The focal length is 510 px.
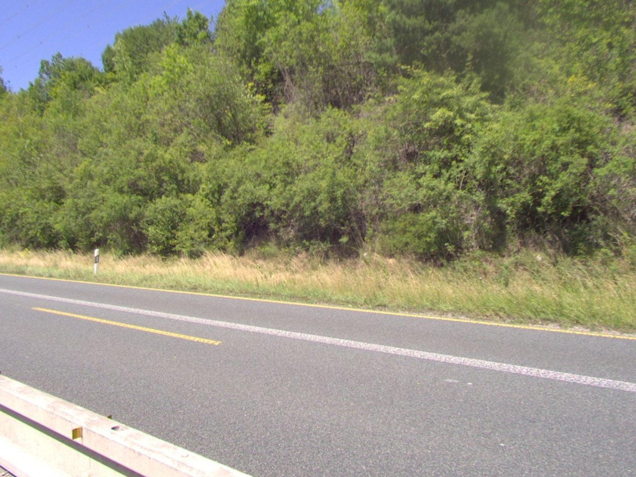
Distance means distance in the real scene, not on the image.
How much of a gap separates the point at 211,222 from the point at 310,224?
14.4 ft

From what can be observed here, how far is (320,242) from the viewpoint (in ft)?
52.0

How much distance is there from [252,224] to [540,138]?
9.33 metres

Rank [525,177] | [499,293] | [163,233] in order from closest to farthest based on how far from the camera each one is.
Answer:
[499,293] → [525,177] → [163,233]

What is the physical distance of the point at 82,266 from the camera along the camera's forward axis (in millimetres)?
18733

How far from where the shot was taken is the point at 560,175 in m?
11.8

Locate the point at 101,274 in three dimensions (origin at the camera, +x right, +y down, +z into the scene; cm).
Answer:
(-726, 120, 1640)

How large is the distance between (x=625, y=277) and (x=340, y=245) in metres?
7.07

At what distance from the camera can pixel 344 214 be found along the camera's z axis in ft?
47.6

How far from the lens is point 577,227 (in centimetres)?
1235

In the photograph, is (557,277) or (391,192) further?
(391,192)

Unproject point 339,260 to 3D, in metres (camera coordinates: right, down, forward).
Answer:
(0.57, 0.60, 14.80)

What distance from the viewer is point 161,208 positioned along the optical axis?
1886 cm

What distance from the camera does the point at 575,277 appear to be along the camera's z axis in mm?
10670

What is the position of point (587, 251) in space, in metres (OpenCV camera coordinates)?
(5.83, 0.27, 11.74)

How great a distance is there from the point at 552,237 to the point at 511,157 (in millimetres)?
1976

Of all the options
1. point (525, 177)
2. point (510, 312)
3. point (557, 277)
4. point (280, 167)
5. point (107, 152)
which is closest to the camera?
point (510, 312)

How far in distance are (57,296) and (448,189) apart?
9984 mm

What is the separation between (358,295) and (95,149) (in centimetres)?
1918

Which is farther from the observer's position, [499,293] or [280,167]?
[280,167]

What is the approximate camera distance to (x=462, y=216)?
13920mm

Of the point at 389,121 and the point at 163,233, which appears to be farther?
the point at 163,233

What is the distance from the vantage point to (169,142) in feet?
75.3
